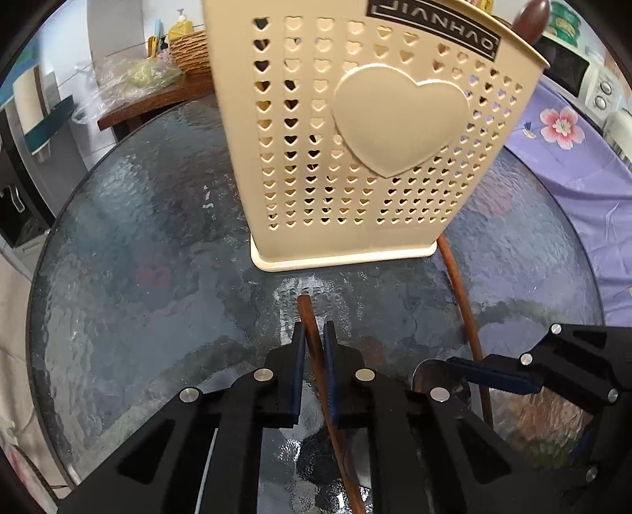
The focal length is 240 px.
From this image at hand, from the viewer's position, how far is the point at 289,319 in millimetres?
138

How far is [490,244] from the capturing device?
7.18 inches

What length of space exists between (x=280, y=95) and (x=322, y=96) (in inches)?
0.53

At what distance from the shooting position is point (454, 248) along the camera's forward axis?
0.175m

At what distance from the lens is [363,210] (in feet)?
0.398

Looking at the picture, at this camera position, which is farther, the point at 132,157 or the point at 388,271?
the point at 132,157

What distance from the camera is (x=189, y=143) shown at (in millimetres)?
244

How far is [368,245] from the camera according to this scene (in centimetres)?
14.8

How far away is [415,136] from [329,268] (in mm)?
98

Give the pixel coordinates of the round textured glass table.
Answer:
(138, 276)

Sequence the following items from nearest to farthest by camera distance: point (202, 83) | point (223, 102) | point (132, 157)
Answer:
1. point (223, 102)
2. point (132, 157)
3. point (202, 83)

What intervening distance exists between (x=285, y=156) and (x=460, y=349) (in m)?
0.150

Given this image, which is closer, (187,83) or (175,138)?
(175,138)

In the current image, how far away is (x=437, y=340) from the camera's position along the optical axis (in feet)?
0.440

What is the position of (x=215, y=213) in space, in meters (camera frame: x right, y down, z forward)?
(-0.080, -0.042, 0.179)

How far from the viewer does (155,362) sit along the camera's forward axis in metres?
0.115

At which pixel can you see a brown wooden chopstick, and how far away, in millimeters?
[316,356], 123 millimeters

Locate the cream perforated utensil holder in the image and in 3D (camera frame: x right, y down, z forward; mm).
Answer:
[355, 157], at (16, -43, 90)

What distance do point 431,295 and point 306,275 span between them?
86 millimetres

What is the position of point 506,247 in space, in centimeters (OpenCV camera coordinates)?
(18.8, -1.9, 18.4)
